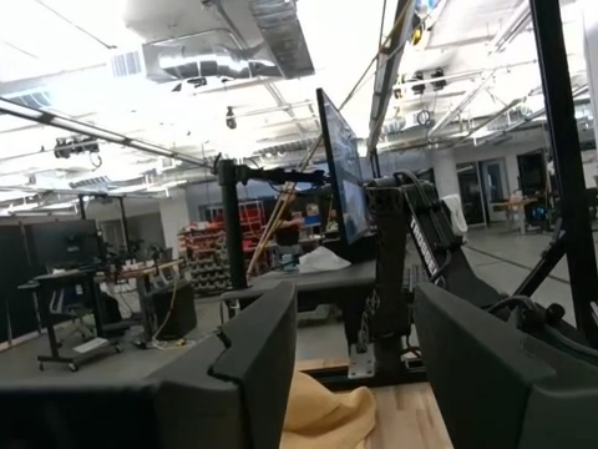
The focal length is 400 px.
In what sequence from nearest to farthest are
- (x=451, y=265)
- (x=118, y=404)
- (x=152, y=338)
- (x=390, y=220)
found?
(x=118, y=404), (x=451, y=265), (x=390, y=220), (x=152, y=338)

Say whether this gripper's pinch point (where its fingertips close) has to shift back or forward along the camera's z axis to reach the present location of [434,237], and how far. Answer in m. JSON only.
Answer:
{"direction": "forward", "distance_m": 0.362}

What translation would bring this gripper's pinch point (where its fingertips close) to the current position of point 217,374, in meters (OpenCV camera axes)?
(-0.028, 0.002, -0.049)

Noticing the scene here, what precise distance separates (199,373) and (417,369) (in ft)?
2.956

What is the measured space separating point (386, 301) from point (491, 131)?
5.321 meters

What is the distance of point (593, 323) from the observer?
0.730 meters

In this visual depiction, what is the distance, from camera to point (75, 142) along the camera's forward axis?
5103mm

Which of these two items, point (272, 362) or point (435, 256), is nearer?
point (272, 362)

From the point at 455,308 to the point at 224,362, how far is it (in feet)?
0.165

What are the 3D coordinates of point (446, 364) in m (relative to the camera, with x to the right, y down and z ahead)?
(0.031, 0.030, 0.083)

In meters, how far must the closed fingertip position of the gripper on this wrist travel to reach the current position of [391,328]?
0.690

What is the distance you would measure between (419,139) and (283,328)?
5722mm

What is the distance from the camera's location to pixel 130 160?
5.364 metres

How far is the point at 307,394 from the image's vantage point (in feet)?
2.264

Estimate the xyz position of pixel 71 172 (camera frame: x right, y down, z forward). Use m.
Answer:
(-2.868, -0.651, 5.228)

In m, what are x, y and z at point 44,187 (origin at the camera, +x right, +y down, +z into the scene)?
(-3.157, -0.454, 5.143)

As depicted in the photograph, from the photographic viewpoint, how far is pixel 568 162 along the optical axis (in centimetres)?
69.3

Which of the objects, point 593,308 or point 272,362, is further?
point 593,308

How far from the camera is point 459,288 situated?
0.425m

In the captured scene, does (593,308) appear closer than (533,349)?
No

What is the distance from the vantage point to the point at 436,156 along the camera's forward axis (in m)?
5.467

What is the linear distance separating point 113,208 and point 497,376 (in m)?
5.675

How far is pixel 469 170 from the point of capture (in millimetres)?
5391

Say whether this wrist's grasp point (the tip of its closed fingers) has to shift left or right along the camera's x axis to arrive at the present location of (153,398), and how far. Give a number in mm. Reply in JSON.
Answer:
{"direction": "left", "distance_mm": 28}

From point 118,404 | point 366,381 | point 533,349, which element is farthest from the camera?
point 366,381

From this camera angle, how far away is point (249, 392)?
0.201 feet

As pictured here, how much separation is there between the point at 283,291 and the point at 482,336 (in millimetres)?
46
